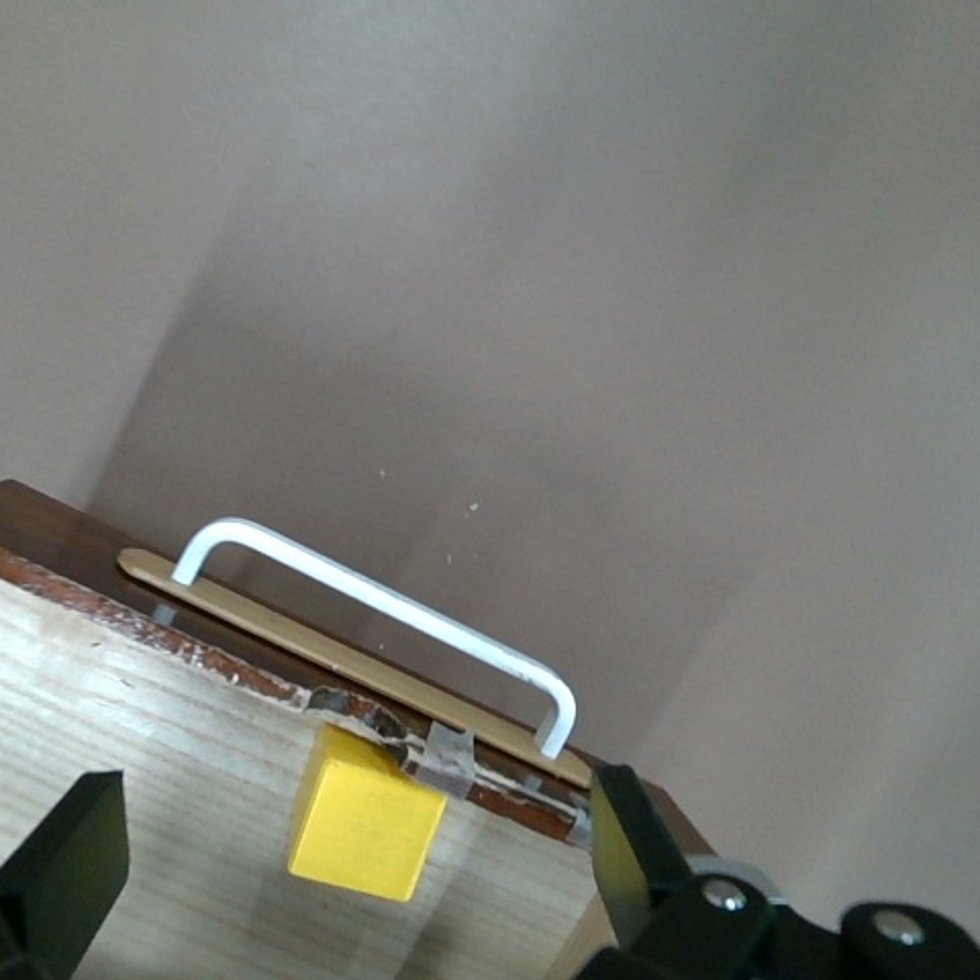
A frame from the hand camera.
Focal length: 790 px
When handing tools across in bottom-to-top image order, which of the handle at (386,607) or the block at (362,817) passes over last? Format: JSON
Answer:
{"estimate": "the handle"}
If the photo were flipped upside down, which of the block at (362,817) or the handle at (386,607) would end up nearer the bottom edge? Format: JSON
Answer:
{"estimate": "the handle"}
